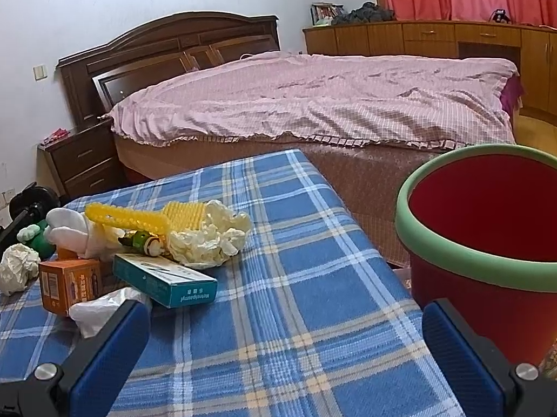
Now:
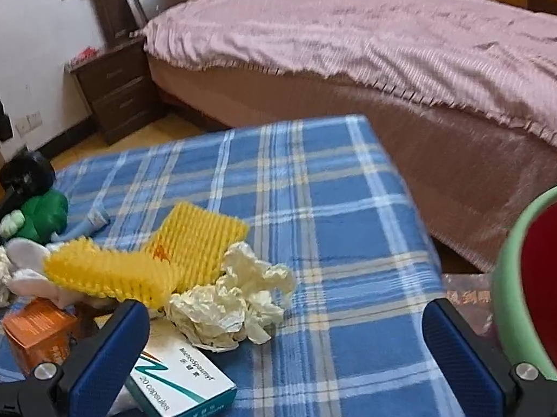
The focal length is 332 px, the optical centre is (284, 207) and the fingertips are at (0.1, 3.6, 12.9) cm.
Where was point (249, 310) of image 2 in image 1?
[222, 239]
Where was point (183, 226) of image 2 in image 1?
[173, 212]
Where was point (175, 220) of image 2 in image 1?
[167, 209]
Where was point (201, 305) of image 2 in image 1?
[191, 234]
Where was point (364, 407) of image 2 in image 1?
[307, 286]
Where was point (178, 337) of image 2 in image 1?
[175, 263]
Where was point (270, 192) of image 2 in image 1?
[233, 195]
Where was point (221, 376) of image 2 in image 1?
[206, 276]
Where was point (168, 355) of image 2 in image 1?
[169, 267]
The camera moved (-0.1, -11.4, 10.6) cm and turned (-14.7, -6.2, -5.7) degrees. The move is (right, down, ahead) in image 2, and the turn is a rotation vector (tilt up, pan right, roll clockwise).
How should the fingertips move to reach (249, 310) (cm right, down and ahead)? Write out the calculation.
Same point in image 1: (222, 239)
Lens distortion: small
Without the rotation = (222, 239) rotated by (14.7, 6.2, 5.7) degrees = (260, 149)
Parallax in y = 149 - 310 = -161 px
Pixels from centre = 149 - 207 = -58 px
Depth = (focal length * move down - pixels from centre * move ahead) / parallax = (332 * (-11.4) - (-58) * 10.6) / (-161) = (-3784.8 - (-614.8)) / (-161) = -3170 / (-161) = 19.7 cm
Right of the camera: about -2.2 cm
Down from the camera: about 6.3 cm
From the fingertips = (right, down, depth) - fingertips = (-2.2, 6.3, 19.7) - (0.1, 3.6, 12.9) = (-2.3, 2.7, 6.8) cm
Between the fingers? no
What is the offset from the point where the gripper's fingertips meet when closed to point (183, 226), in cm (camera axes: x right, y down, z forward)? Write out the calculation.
Same point in image 1: (173, 212)
Lens distortion: small
Without the rotation = (173, 212) rotated by (14.7, 6.2, 5.7) degrees = (213, 117)
Parallax in y = 117 - 226 = -109 px
Pixels from centre = 117 - 207 = -90 px
Depth = (focal length * move down - pixels from centre * move ahead) / parallax = (332 * (-11.4) - (-90) * 10.6) / (-109) = (-3784.8 - (-954)) / (-109) = -2830.8 / (-109) = 26.0 cm
Right of the camera: about -8.2 cm
Down from the camera: about 1.5 cm
From the fingertips = (right, down, depth) - fingertips = (-8.2, 1.5, 26.0) - (0.1, 3.6, 12.9) = (-8.3, -2.1, 13.1) cm
Between the fingers? no
